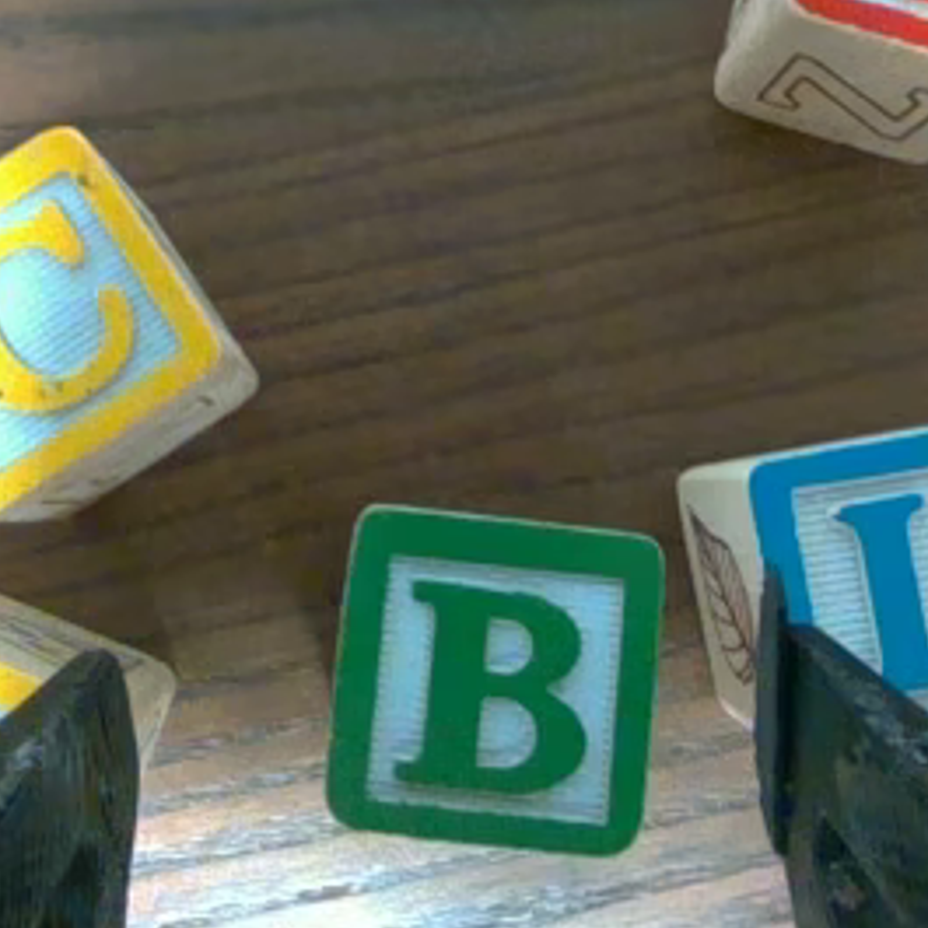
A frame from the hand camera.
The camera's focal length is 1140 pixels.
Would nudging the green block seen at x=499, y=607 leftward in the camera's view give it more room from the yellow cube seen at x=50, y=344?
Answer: no
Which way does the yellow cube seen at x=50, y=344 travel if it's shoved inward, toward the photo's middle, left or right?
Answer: right
